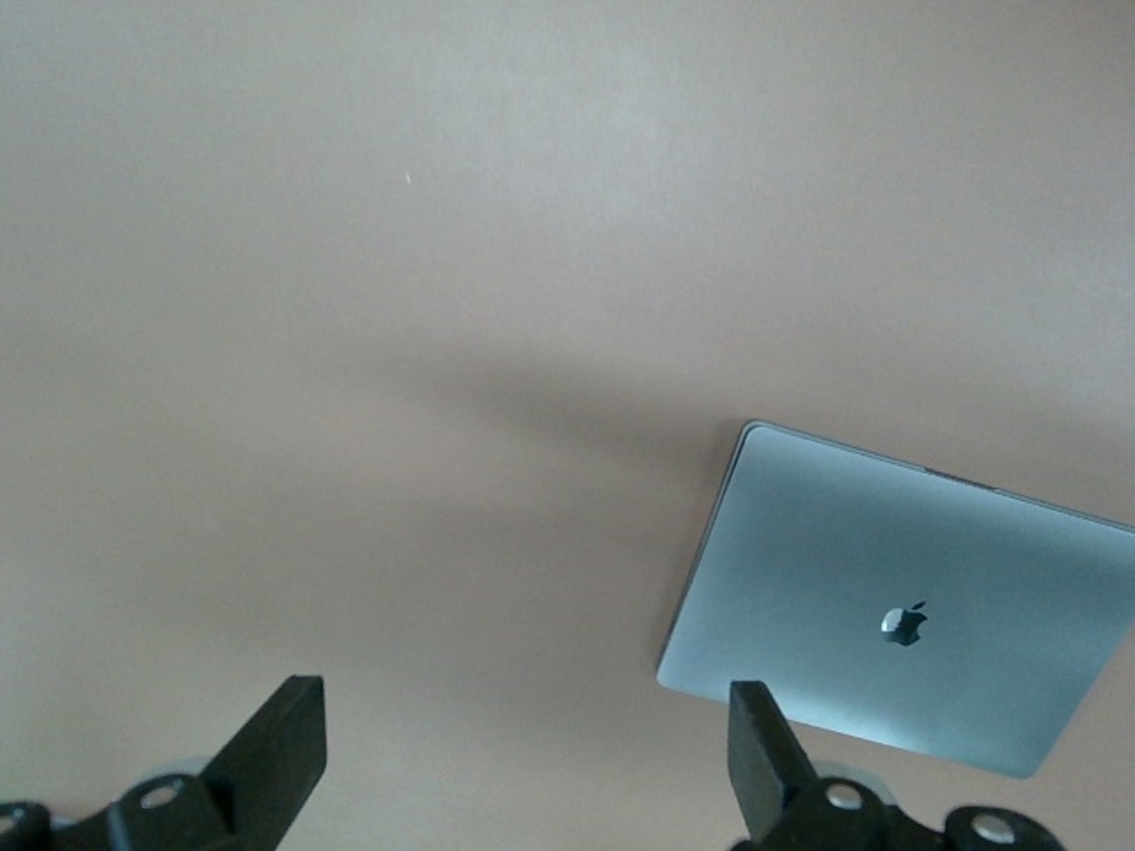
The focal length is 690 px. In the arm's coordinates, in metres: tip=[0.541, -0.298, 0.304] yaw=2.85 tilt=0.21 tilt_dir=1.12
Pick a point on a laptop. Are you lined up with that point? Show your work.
Laptop: pixel (919, 610)
Spot straight below the gripper: (572, 389)
Error right in the image ≈ 0.246 m
Error up in the image ≈ -0.163 m
Image right, in the arm's axes = (cos(yaw), sin(yaw)) = (cos(2.85), sin(2.85)) = (-0.958, 0.287)
Image up, in the arm's axes = (-sin(yaw), cos(yaw)) = (-0.287, -0.958)
Move = error right * image right + error up * image up = 0.246 * (-0.958, 0.287) + (-0.163) * (-0.287, -0.958) = (-0.189, 0.227) m
Goal = tip + move = (0.541, -0.298) + (-0.189, 0.227) = (0.352, -0.071) m
Distance to move = sqrt((-0.189)^2 + 0.227^2) = 0.295 m
Lined up (within 0.02 m)? 0.295 >= 0.02, so no
